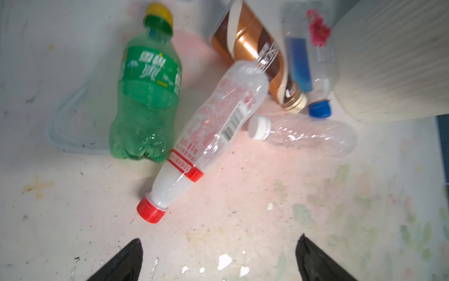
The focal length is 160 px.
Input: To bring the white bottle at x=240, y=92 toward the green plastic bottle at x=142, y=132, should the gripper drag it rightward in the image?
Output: no
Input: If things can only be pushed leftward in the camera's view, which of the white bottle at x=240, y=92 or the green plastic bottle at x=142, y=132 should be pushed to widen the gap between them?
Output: the green plastic bottle
